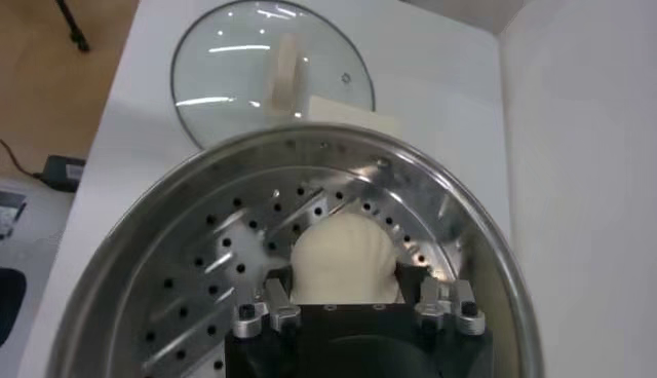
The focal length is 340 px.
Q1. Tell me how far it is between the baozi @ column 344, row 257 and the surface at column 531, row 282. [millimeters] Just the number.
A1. 386

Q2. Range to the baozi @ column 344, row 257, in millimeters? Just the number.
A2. 231

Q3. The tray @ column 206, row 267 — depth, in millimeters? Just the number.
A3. 252

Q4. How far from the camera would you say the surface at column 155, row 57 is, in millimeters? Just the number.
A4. 447

